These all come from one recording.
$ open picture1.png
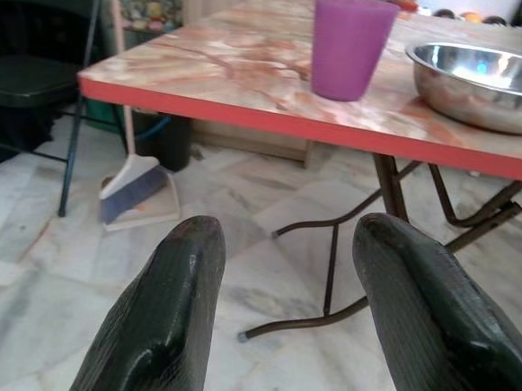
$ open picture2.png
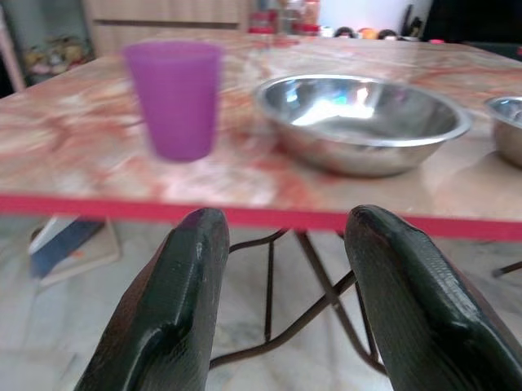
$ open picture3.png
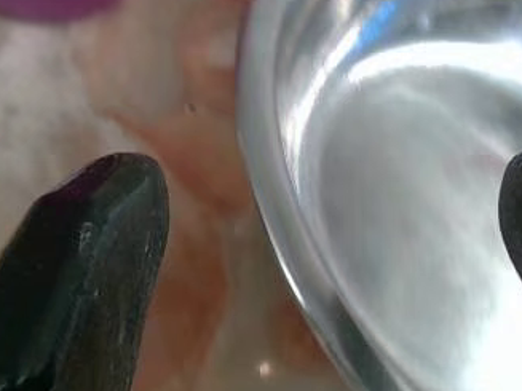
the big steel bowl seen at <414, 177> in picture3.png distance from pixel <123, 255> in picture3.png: 12 centimetres
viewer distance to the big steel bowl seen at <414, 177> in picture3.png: 18 centimetres
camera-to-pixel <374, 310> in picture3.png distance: 16 centimetres
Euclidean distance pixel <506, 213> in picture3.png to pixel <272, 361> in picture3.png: 7 centimetres
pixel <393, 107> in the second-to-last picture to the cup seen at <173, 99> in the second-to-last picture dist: 21 centimetres
